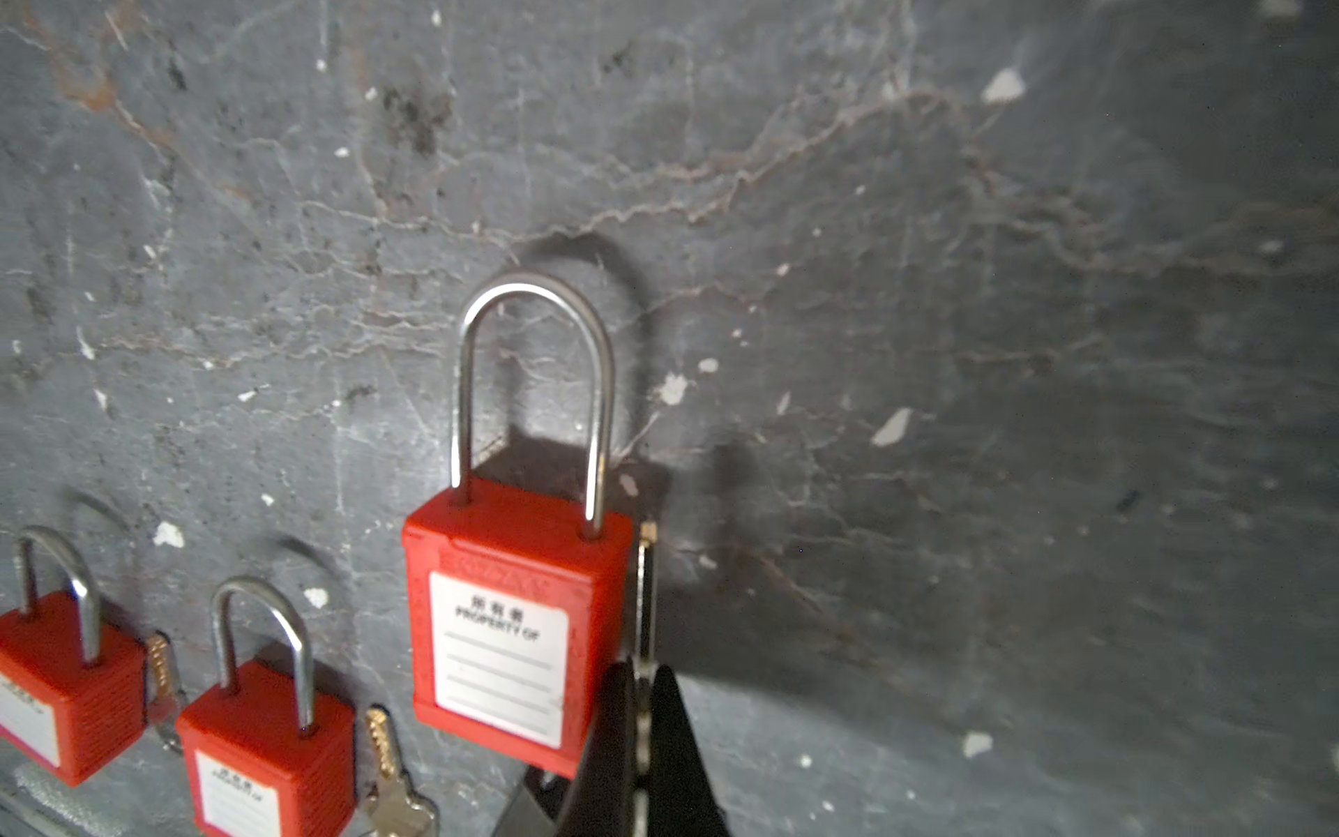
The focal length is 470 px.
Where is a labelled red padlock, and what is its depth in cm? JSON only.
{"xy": [518, 559], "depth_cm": 8.0}
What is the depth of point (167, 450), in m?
0.12
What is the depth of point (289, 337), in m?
0.10
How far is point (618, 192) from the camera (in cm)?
7.8
